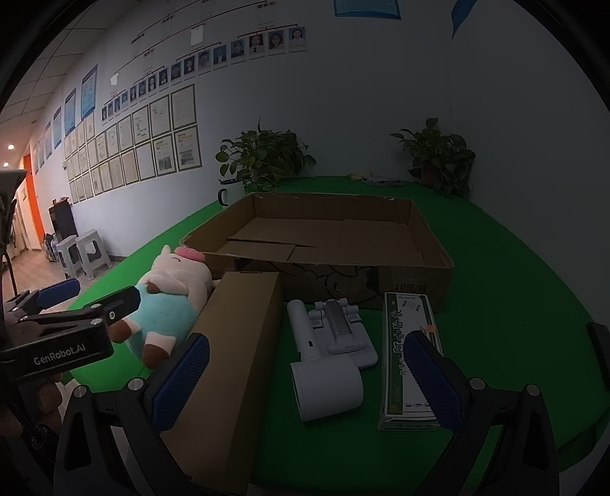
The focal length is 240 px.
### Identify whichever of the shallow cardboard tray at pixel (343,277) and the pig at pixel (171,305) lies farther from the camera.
The shallow cardboard tray.

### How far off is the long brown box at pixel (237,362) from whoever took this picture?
~188 mm.

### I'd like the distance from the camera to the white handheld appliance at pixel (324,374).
~180 mm.

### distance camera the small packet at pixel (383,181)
~1089 mm.

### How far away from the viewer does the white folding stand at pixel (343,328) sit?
~269 mm.

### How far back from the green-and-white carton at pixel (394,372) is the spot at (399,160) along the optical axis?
~1167 mm.

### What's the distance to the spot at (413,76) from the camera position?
~1034 mm.

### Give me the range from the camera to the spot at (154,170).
~1815 mm.

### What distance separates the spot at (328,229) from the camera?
~580 mm.

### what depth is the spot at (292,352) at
~268 mm.

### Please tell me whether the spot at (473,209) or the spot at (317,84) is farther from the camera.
The spot at (317,84).

